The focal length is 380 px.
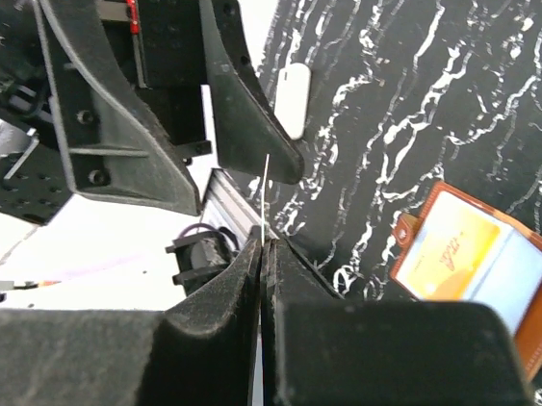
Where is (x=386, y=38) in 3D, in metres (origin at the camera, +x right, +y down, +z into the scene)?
(0.129, -0.184, 0.414)

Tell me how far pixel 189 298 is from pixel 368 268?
0.334 m

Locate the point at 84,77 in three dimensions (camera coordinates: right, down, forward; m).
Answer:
(-0.080, -0.054, 0.165)

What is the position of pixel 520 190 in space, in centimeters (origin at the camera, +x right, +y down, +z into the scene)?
(18.9, -0.9, 27.8)

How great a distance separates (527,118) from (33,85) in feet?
1.143

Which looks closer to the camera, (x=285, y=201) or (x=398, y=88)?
(x=398, y=88)

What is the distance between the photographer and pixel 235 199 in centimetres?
68.1

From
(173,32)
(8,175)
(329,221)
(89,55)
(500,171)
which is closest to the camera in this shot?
(89,55)

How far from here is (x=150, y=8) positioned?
199 millimetres

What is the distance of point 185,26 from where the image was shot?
21.4 centimetres

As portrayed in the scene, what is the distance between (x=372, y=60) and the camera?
429 millimetres

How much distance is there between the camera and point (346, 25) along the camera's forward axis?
475 mm

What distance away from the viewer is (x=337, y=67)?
1.574ft

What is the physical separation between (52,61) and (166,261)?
0.332m

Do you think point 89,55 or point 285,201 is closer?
point 89,55

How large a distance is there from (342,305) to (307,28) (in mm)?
581

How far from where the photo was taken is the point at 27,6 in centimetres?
22.2

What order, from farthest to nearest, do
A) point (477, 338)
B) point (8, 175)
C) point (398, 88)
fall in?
1. point (398, 88)
2. point (8, 175)
3. point (477, 338)

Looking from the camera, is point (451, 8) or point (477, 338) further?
point (451, 8)

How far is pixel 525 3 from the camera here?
0.955ft

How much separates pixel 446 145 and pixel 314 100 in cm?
22.2

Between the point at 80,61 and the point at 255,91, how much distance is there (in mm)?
85

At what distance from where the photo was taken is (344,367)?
3.0 centimetres
